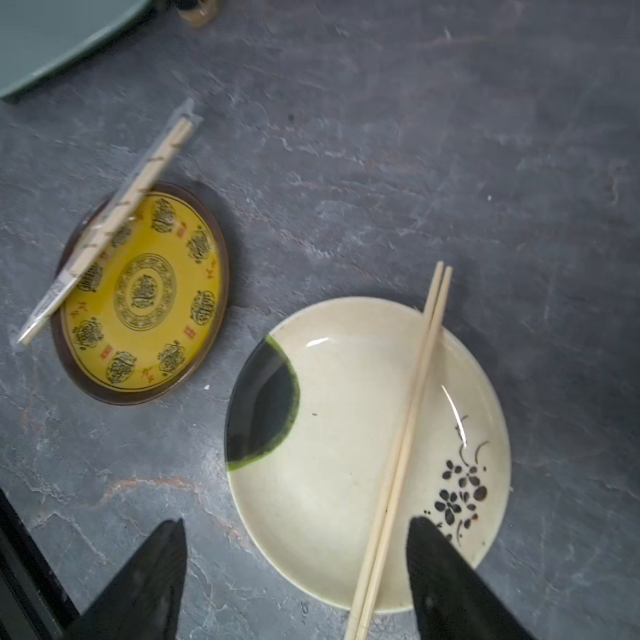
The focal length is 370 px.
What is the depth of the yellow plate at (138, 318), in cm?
25.1
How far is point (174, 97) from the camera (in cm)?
29.5
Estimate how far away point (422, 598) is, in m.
0.085
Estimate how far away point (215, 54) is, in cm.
28.8
